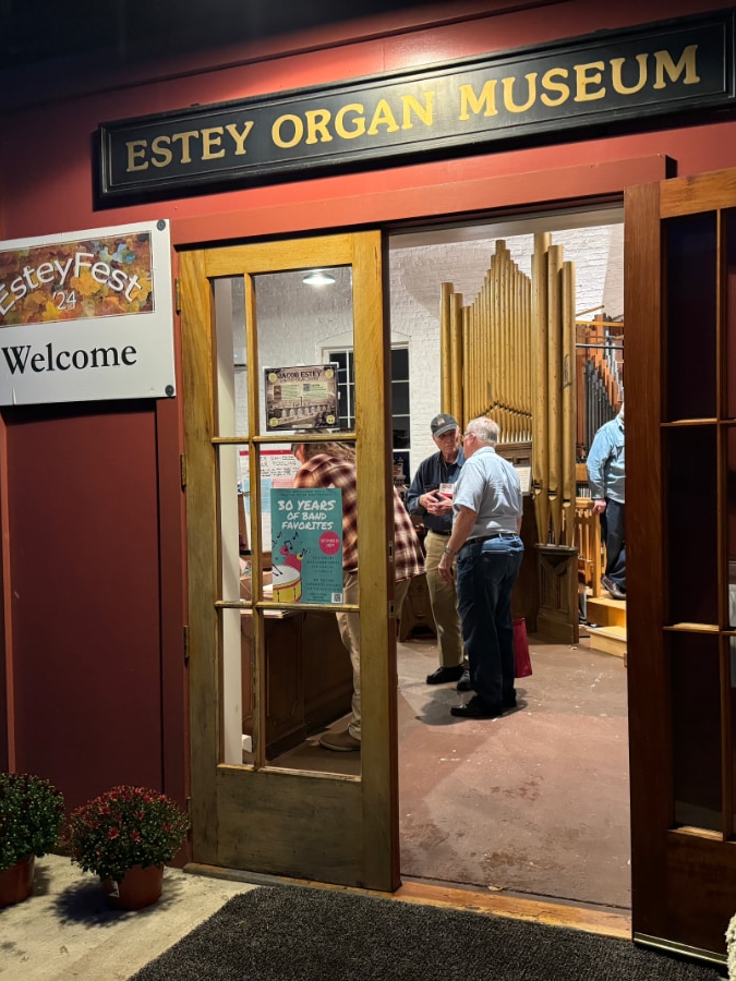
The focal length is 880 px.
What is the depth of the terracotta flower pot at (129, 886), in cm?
292.6
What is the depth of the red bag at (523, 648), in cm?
522.7
